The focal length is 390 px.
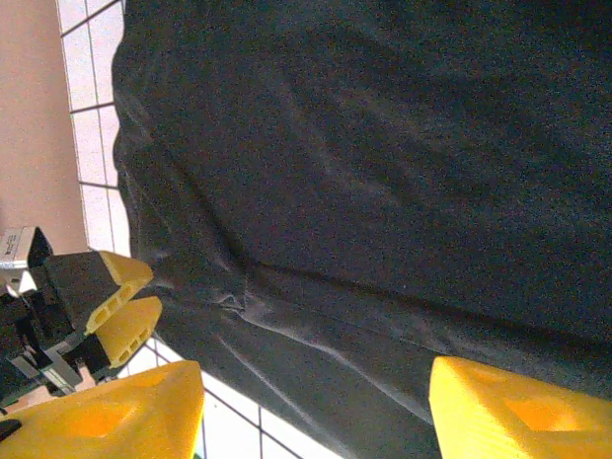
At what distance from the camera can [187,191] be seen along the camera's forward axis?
14.04 inches

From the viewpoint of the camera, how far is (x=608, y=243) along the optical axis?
152 mm

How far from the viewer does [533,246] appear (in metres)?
0.17

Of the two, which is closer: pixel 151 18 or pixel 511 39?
pixel 511 39

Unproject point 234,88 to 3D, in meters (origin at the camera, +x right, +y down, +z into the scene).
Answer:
(-0.054, -0.106, 0.295)

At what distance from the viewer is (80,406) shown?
69 millimetres

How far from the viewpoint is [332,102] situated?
23.3 cm

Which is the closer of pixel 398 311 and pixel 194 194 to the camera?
pixel 398 311

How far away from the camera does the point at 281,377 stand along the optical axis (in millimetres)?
311

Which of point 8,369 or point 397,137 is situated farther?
point 8,369

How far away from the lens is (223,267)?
331 mm

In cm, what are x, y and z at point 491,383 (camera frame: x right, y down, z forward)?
(3.5, 2.9, 7.3)

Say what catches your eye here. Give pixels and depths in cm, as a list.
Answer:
- black cloth [387,141]: 21.2 cm

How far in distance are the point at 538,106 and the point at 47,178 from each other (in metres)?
0.64

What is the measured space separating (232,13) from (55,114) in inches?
17.11

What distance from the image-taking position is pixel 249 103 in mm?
285

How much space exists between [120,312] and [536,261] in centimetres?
30.1
